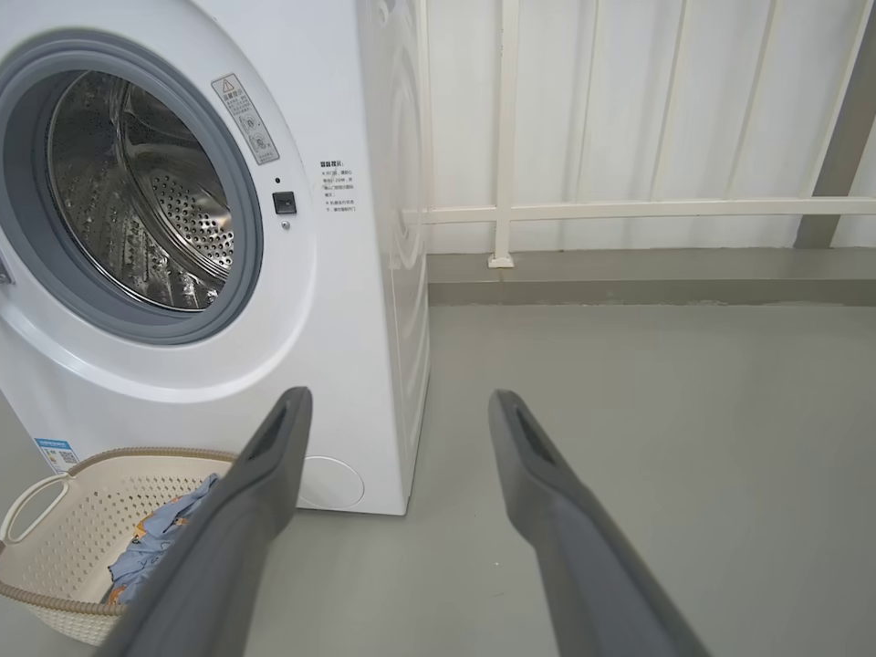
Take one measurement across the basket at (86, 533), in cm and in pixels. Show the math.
Actual size ≈ 22.0 cm
Edge pixels: (31, 610), (148, 448)
Apparent size = √((148 - 31)² + (610 - 448)²) = 200 px
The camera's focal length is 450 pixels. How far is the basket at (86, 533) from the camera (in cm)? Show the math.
Distance from the camera = focal length · actual size / apparent size = 450 · 22.0 / 200 = 49.5 cm
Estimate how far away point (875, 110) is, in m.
0.942
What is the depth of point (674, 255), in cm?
122.1
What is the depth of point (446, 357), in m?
1.006
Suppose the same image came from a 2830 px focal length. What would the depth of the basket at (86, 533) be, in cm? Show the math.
Distance from the camera = focal length · actual size / apparent size = 2830 · 22.0 / 200 = 311.3 cm
